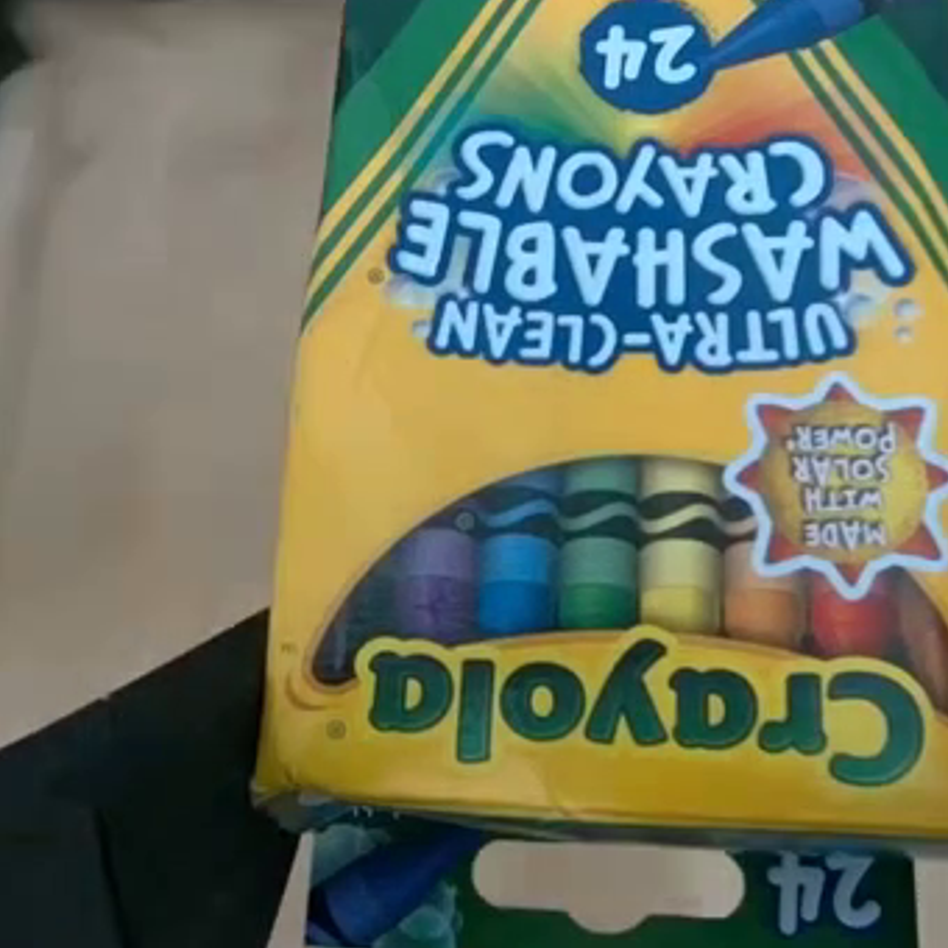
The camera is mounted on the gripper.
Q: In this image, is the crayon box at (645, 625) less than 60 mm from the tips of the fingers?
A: yep
